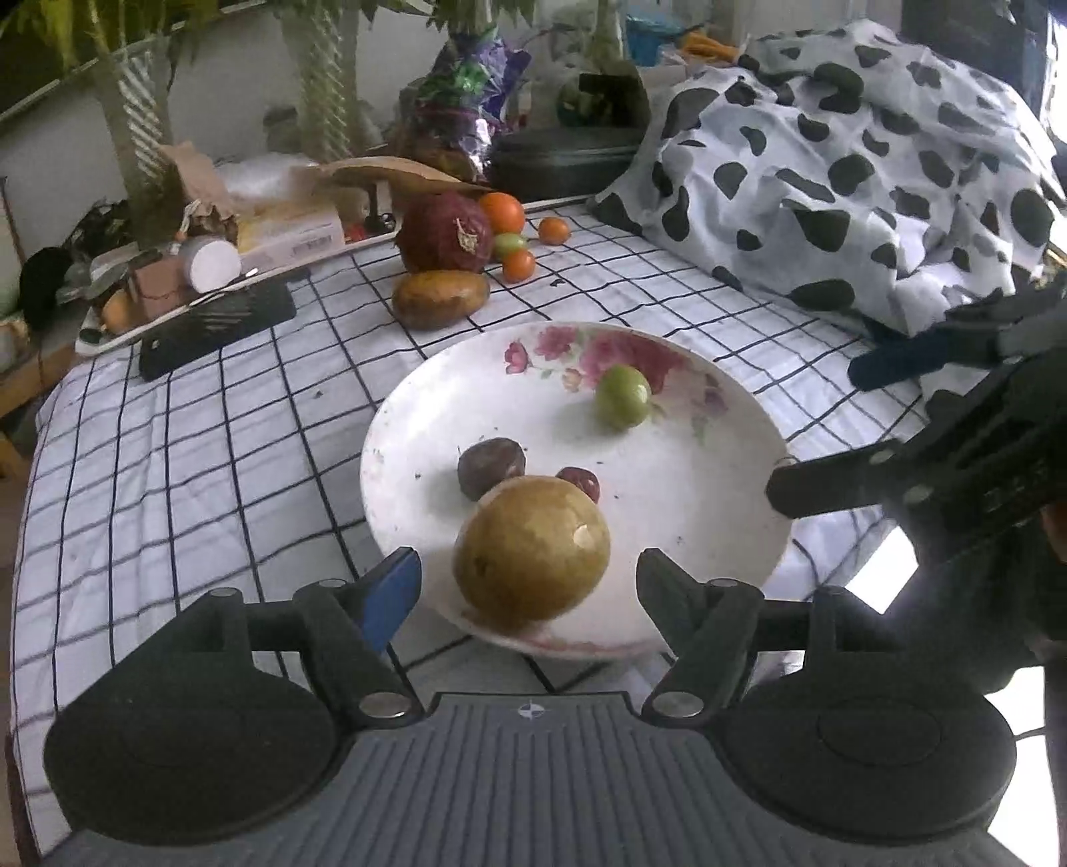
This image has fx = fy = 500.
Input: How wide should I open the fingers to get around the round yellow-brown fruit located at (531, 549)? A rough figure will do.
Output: about 0.05 m
